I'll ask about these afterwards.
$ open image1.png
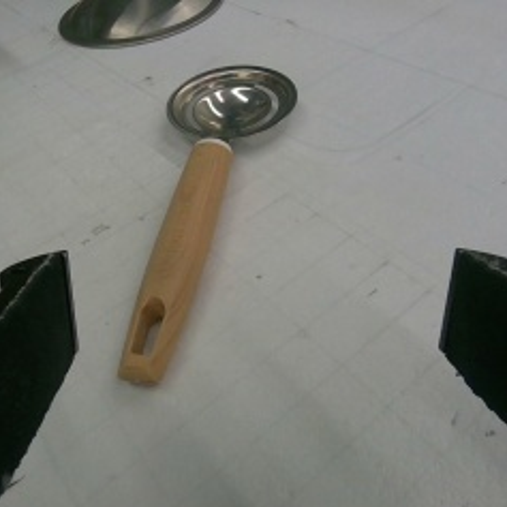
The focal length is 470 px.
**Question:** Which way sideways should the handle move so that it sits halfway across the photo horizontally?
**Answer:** Right.

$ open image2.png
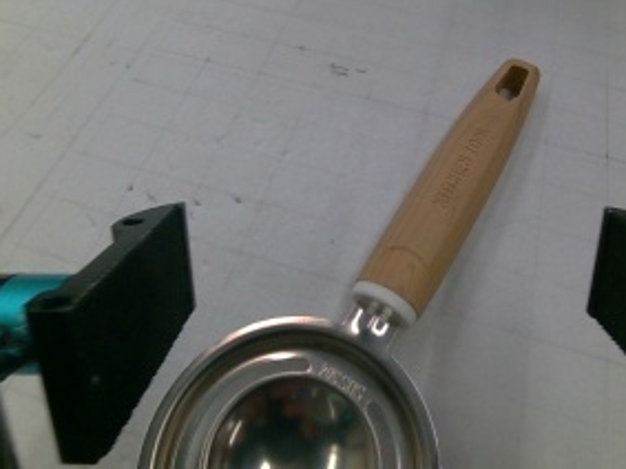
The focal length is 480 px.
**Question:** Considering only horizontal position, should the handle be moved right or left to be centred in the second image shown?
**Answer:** Left.

